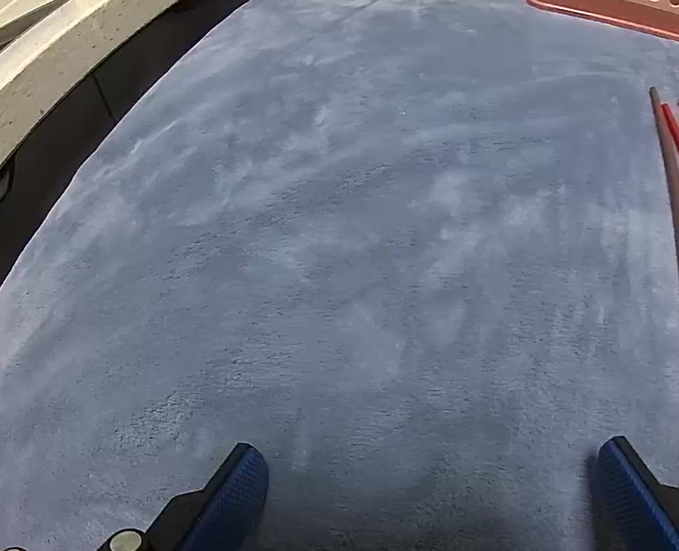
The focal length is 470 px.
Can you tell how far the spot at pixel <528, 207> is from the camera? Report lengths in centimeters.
16.3 cm
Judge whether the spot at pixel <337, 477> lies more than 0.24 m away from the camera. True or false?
false
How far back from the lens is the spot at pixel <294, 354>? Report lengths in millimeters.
141 mm
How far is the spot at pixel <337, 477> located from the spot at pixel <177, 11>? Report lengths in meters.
0.410 m
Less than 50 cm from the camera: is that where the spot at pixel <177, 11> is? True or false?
true
